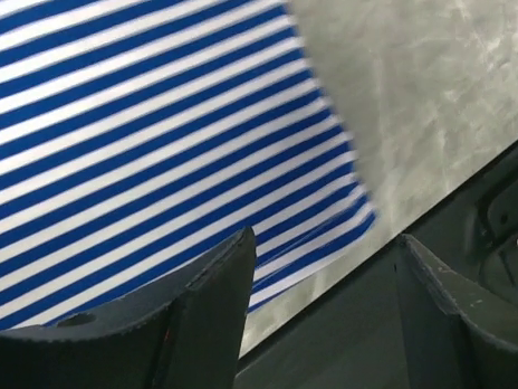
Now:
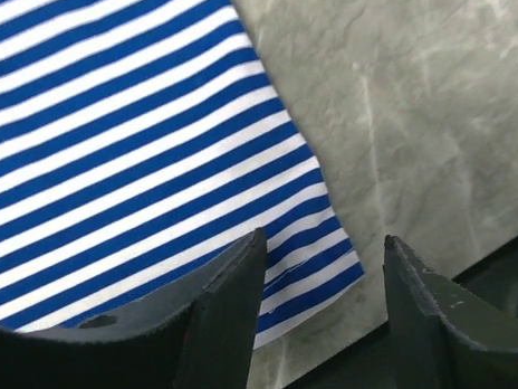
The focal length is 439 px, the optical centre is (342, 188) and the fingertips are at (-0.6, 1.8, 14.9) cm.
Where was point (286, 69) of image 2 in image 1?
[321, 51]
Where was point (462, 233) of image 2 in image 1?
[438, 174]
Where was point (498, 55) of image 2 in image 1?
[463, 45]
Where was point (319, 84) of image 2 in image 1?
[345, 63]
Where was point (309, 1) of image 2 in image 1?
out of view
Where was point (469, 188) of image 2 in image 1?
[443, 141]
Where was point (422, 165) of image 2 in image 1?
[413, 125]
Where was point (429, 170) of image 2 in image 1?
[418, 129]
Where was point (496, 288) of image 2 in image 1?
[458, 214]
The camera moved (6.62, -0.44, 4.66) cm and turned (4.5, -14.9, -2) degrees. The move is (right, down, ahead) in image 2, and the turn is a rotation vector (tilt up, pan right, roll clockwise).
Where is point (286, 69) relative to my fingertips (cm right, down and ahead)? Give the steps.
Same point in image 1: (321, 51)
Lens distortion: small
Without the rotation = (321, 51) rotated by (-4.5, 14.9, 2) degrees = (440, 87)
Parallax in x = 440 - 286 = 154 px
Pixels from centre = 440 - 342 = 98 px
Depth = (focal length * move right - pixels from centre * move ahead) / parallax = (439 * 6.62 - 98 * 4.66) / 154 = (2906.18 - 456.68) / 154 = 2449.5 / 154 = 15.9 cm
Right of the camera = (x - centre x) * depth / focal length = (286 - 342) * 15.9 / 439 = -2.0 cm
Down from the camera = (y - centre y) * depth / focal length = (69 - 188) * 15.9 / 439 = -4.3 cm
From the fingertips = (right, down, depth) - fingertips = (-2.0, -4.3, 15.9) - (-0.6, 1.8, 14.9) = (-1.4, -6.1, 1.0) cm
Between the fingers? no
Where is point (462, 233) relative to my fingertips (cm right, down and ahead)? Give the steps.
Same point in image 1: (438, 174)
Lens distortion: small
Without the rotation = (438, 174) rotated by (-4.5, 14.9, 2) degrees = (568, 215)
Parallax in x = 568 - 462 = 106 px
Pixels from centre = 568 - 342 = 226 px
Depth = (focal length * move right - pixels from centre * move ahead) / parallax = (439 * 6.62 - 226 * 4.66) / 106 = (2906.18 - 1053.16) / 106 = 1853.02 / 106 = 17.5 cm
Right of the camera = (x - centre x) * depth / focal length = (462 - 342) * 17.5 / 439 = 4.8 cm
Down from the camera = (y - centre y) * depth / focal length = (233 - 188) * 17.5 / 439 = 1.8 cm
From the fingertips = (right, down, depth) - fingertips = (4.8, 1.8, 17.5) - (-0.6, 1.8, 14.9) = (5.4, 0.0, 2.6) cm
Between the fingers? no
